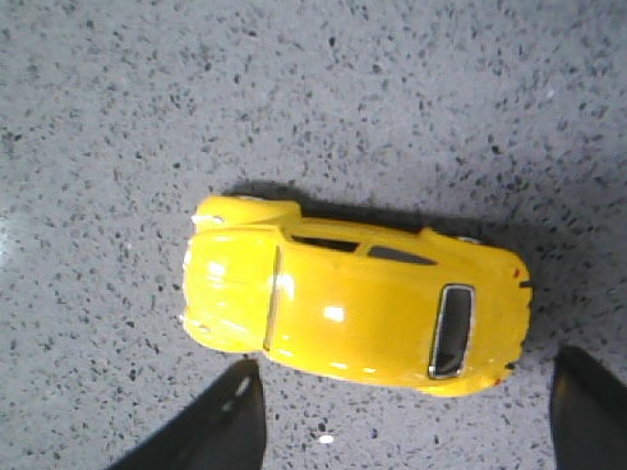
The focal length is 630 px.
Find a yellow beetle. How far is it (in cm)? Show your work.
Location: (370, 304)
Edges: (184, 265), (525, 330)
Apparent span = √((525 − 184)² + (330 − 265)²) = 347 px
True span ≈ 10.1 cm
Depth = focal length × true span / apparent span = 630 × 10.1 / 347 = 18.3 cm
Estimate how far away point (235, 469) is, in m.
0.095
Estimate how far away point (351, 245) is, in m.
0.175
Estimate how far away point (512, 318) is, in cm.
17.9
